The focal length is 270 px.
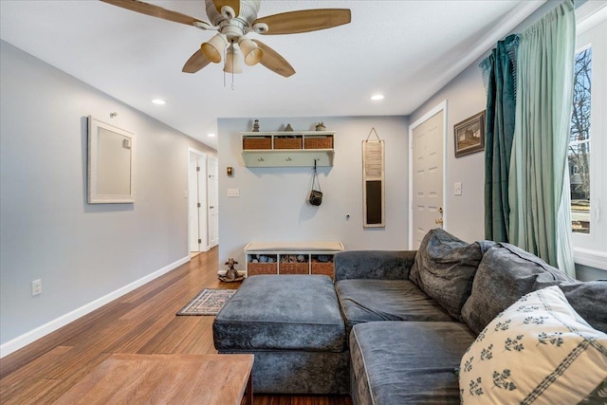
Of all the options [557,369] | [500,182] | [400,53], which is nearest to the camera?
[557,369]

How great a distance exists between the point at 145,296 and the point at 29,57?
2.54 m

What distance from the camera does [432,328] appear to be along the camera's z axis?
144cm

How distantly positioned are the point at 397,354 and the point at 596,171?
56.3 inches

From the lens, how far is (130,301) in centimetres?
309

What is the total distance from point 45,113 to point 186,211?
2798mm

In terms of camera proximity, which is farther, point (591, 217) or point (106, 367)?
point (591, 217)

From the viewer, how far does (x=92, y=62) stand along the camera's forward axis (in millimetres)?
2340

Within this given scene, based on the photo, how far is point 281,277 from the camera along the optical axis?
2.33 m

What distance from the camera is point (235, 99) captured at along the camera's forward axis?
10.5 ft

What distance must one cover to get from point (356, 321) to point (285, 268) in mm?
2036

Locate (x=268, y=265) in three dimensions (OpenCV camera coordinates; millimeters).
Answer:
(-451, 816, 3543)

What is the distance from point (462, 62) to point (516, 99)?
0.89 meters

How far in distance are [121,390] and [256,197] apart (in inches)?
120

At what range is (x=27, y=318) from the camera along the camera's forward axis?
7.21 ft

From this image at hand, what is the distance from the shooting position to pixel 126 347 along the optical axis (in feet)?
6.98

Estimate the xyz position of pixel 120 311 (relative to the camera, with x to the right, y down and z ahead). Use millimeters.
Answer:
(-1888, 1128, 2811)

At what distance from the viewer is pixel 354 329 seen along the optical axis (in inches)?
58.7

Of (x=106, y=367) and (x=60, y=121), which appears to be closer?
(x=106, y=367)

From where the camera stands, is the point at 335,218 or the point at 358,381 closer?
the point at 358,381

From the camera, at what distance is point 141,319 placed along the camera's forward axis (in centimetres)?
263

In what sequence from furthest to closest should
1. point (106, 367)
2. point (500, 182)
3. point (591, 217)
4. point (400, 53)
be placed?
point (400, 53)
point (500, 182)
point (591, 217)
point (106, 367)

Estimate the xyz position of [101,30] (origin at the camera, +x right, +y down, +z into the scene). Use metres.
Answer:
(-1.42, -1.21, 1.91)
